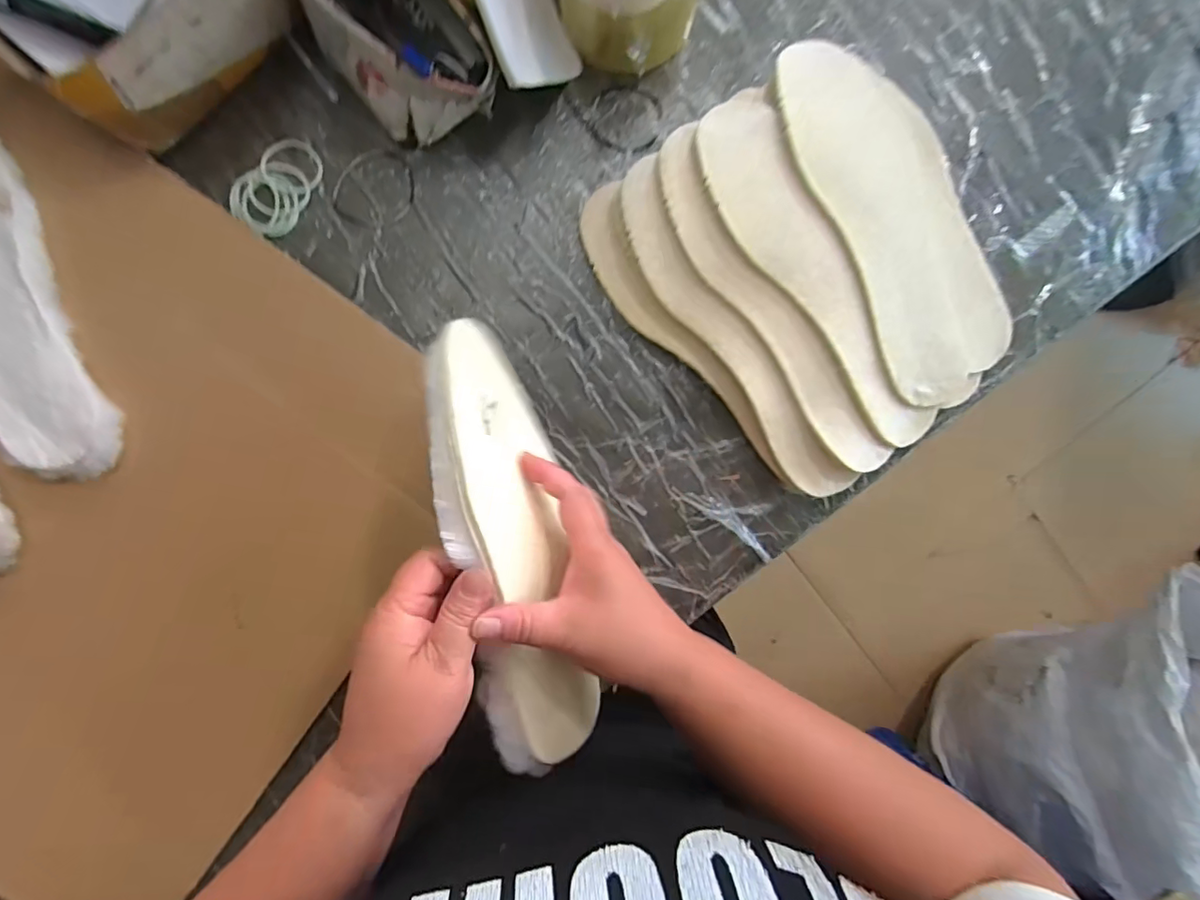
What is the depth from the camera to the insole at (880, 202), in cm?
39.4
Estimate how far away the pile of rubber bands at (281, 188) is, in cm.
41.3
